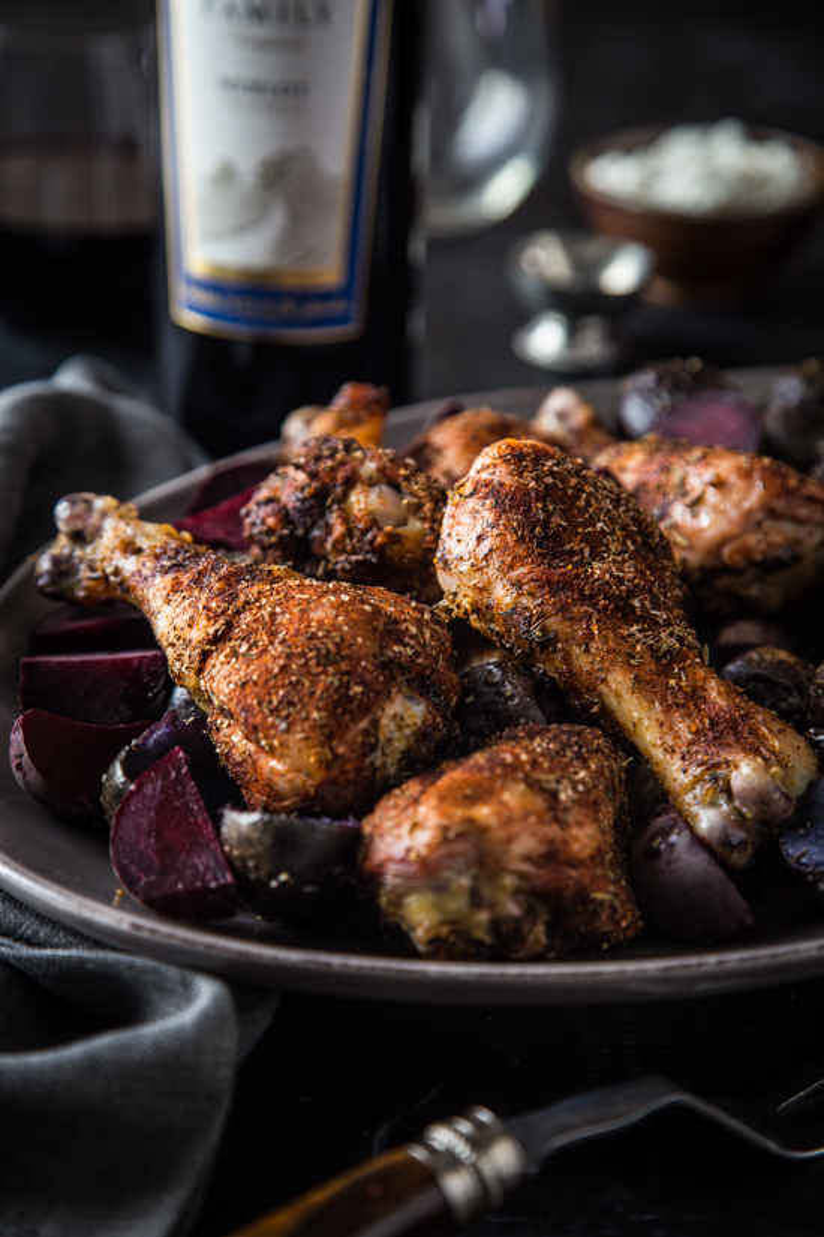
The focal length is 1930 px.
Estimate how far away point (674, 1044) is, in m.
0.510
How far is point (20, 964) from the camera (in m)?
0.508
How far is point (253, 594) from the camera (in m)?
0.527
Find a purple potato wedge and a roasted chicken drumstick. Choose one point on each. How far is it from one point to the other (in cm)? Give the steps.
Purple potato wedge: pixel (171, 846), depth ≈ 49.1 cm
Roasted chicken drumstick: pixel (273, 658), depth ≈ 50.1 cm
Offset across the image ≈ 5.4 cm
Depth offset = 50.1 − 49.1 = 1.0 cm
Distance = √(offset across the image² + depth offset²) = √(5.4² + 1.0²) = 5.5 cm
